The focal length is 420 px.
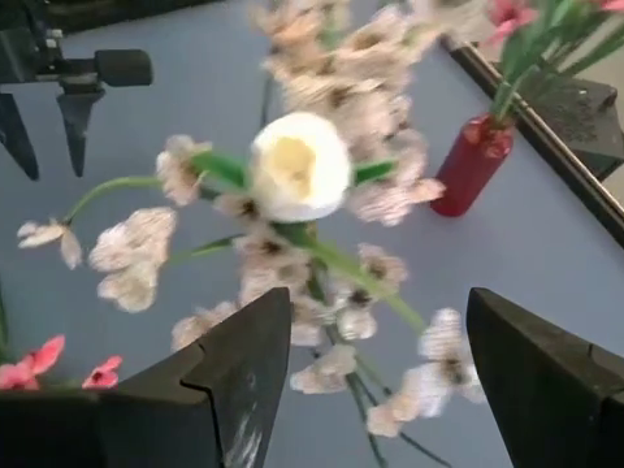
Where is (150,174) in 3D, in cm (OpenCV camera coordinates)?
(-18.4, -6.8, 49.5)

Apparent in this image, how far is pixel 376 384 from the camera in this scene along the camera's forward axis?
1.294 feet

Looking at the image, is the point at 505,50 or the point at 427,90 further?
the point at 427,90

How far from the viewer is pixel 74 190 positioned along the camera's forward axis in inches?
18.96

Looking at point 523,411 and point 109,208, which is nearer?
point 523,411

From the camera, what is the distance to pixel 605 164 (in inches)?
37.45

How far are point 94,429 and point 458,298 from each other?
440 millimetres

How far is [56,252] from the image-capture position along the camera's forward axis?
44.7 centimetres

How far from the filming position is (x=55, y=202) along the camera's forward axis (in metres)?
0.474

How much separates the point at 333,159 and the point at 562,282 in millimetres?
427

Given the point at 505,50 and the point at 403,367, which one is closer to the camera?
the point at 505,50

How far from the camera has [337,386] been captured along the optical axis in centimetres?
21.7

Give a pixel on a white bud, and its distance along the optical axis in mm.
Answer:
[298,164], 126 mm

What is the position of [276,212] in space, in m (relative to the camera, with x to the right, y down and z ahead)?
(-0.011, -0.007, 0.139)

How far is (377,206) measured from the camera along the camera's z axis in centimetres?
16.9

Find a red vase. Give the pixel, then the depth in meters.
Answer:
(471, 164), 0.403 meters

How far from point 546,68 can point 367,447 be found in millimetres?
347

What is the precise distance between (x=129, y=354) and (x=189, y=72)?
0.370 m

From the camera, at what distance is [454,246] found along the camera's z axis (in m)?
0.466
